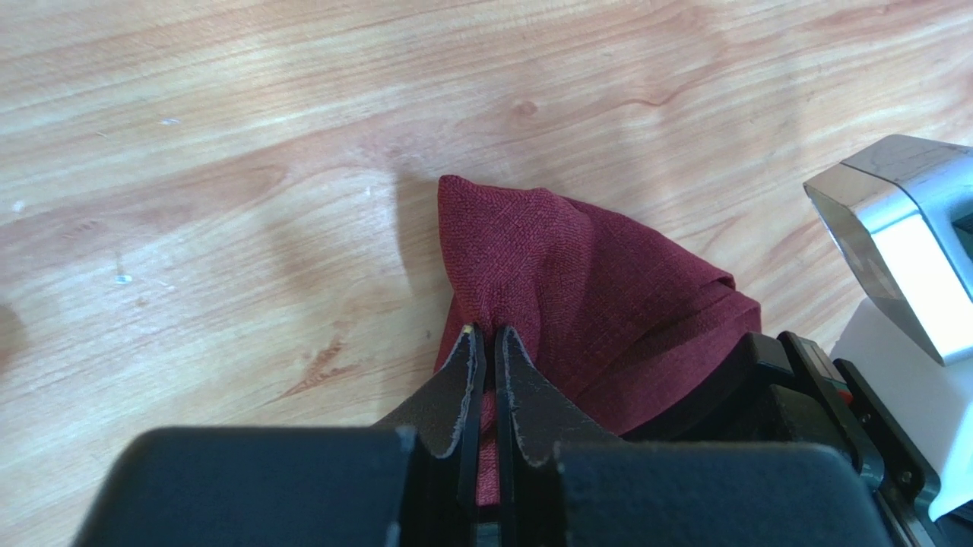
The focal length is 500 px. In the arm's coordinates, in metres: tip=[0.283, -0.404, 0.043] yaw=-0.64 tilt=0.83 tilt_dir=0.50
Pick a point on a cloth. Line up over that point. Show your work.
Cloth: at (629, 316)
Spot straight below the gripper: (456, 319)
Offset right in the image ≈ 0.065 m
Offset up in the image ≈ -0.002 m
Image right, in the arm's axes = (cos(yaw), sin(yaw)) = (cos(-0.64), sin(-0.64)) = (0.802, -0.597)
Image up, in the arm's axes = (-sin(yaw), cos(yaw)) = (0.597, 0.802)
Move = offset right × image right + offset up × image up = 0.065 × (0.802, -0.597) + (-0.002) × (0.597, 0.802) = (0.051, -0.040) m
New position = tip + move = (0.283, -0.404) + (0.051, -0.040) = (0.334, -0.444) m
Distance to move = √(0.051² + (-0.040)²) = 0.065 m
Lined up before moving (within 0.02 m)? 0.065 ≥ 0.02, so no
